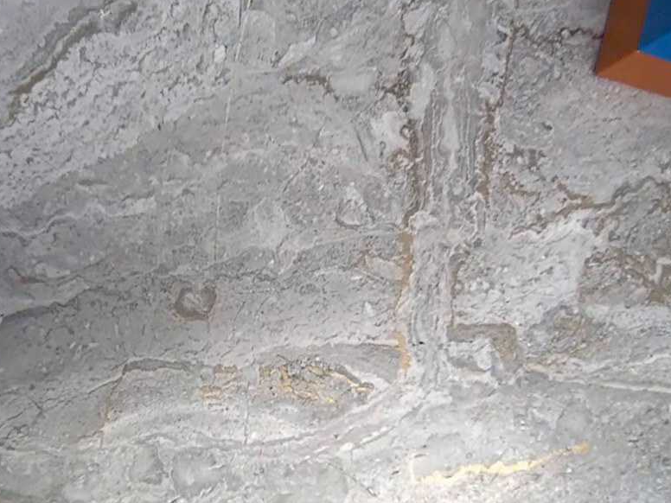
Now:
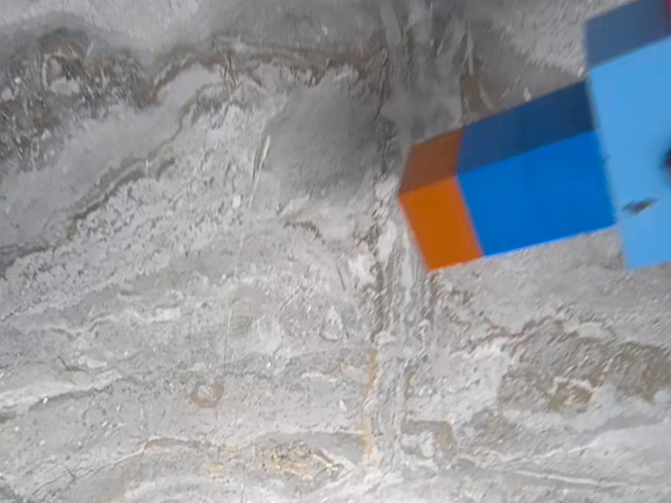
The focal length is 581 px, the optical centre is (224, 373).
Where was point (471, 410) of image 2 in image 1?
[542, 308]
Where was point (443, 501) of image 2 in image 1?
[505, 425]
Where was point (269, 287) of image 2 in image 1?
[267, 162]
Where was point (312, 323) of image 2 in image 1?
[326, 206]
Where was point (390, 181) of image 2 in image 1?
[424, 8]
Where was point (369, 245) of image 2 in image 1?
[398, 98]
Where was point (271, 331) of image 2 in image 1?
[273, 219]
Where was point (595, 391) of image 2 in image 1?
out of view
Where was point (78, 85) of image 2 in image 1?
out of view
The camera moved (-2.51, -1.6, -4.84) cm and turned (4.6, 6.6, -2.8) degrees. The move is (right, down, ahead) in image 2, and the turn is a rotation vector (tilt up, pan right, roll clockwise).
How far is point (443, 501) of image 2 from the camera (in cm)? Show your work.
In image 1: (505, 425)
Lens distortion: small, but non-square pixels can throw off triangulation
Estimated depth ≈ 26.7 cm
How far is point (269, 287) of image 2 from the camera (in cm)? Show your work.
In image 1: (267, 162)
Lens distortion: small, but non-square pixels can throw off triangulation
Estimated depth ≈ 25.1 cm
